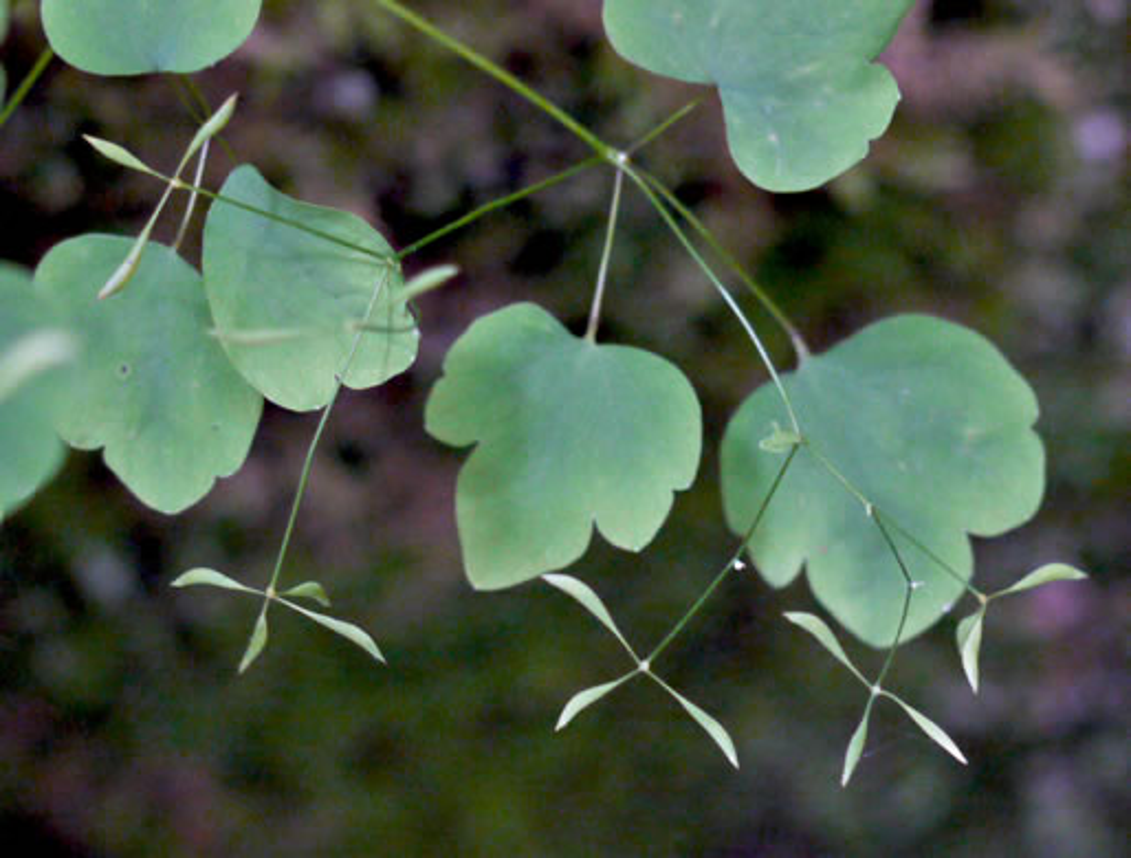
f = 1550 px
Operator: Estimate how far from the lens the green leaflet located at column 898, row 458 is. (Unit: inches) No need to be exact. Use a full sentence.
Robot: The green leaflet located at column 898, row 458 sits 5 inches from the camera.
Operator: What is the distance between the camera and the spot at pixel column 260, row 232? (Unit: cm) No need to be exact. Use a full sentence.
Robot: The depth of the spot at pixel column 260, row 232 is 11 centimetres.
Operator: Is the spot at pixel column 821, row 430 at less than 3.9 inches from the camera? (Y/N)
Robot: N
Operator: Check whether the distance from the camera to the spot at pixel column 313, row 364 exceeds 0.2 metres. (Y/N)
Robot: N
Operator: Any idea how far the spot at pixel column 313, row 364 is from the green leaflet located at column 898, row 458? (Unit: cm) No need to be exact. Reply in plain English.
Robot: Straight-line distance, the spot at pixel column 313, row 364 to the green leaflet located at column 898, row 458: 5 centimetres.
